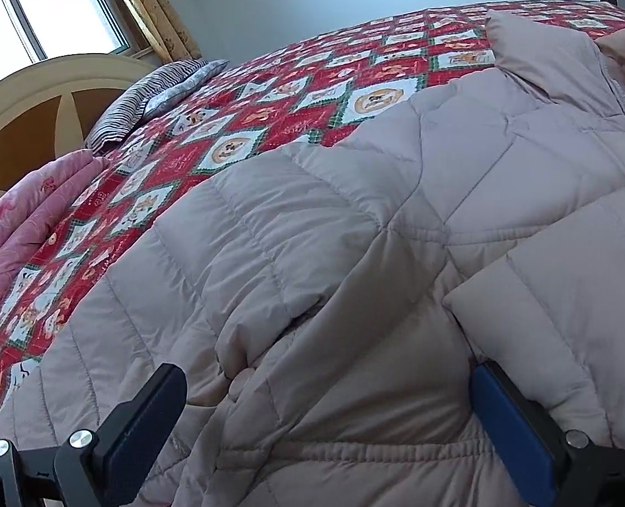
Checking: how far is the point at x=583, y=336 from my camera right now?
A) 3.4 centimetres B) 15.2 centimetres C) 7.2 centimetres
C
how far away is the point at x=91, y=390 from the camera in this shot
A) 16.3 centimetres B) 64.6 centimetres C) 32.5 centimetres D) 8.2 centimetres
A
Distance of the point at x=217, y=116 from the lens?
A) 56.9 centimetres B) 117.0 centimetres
A
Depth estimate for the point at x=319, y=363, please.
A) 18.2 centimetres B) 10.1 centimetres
B
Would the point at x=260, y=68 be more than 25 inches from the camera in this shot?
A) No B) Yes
B
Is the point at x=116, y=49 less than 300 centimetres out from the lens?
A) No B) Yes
B
